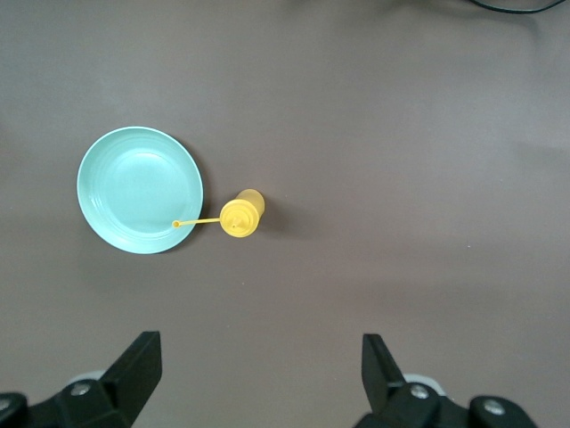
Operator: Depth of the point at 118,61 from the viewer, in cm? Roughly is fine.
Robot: Close to 53 cm.
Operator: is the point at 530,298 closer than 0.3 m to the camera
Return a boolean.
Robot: false
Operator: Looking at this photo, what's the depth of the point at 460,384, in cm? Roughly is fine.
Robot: The camera is 61 cm from the point at 460,384.
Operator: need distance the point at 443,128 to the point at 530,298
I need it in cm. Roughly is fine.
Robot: 33 cm
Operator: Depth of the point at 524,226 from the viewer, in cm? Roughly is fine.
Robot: Maybe 56 cm.
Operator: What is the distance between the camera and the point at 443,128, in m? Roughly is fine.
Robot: Somewhere near 0.54 m.
